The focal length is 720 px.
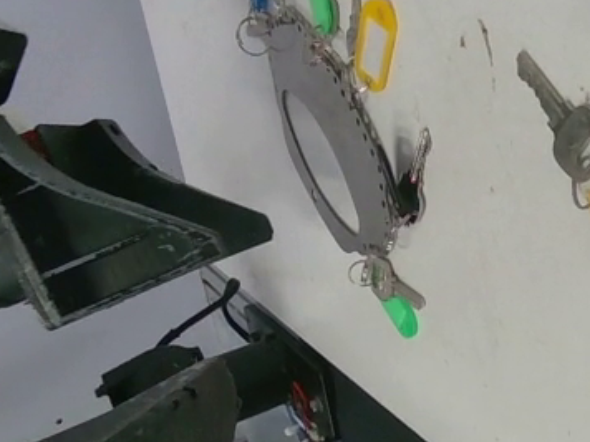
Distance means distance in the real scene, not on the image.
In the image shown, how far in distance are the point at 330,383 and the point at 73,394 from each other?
1.493 ft

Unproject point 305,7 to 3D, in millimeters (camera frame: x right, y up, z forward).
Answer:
(8, 121, 425)

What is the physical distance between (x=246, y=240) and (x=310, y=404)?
24.3 centimetres

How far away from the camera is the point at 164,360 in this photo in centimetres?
64.9

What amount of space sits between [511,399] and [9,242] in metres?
0.24

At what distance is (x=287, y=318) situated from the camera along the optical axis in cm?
65.6

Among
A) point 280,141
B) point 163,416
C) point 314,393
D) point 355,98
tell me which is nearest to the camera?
point 163,416

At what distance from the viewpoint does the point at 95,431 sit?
4.20 inches

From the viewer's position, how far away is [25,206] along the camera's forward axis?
36.7 cm

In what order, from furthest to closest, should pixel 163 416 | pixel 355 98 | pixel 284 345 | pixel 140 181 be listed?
pixel 284 345 > pixel 140 181 > pixel 355 98 > pixel 163 416

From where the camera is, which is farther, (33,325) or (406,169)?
(33,325)

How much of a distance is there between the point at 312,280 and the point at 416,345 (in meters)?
0.16

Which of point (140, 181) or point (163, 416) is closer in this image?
point (163, 416)

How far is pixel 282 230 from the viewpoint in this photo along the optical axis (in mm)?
593

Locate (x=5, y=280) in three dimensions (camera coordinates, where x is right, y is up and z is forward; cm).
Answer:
(-14.4, -3.2, 40.3)

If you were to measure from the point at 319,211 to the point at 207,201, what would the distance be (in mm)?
81

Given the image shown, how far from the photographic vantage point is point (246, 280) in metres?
0.75

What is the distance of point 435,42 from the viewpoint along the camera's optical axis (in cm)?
30.7

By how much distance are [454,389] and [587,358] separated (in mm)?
127

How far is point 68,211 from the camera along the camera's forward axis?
369 mm

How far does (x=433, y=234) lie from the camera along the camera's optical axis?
352mm

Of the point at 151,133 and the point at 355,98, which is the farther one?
the point at 151,133

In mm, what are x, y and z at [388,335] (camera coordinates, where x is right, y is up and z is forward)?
(58, -71, 443)
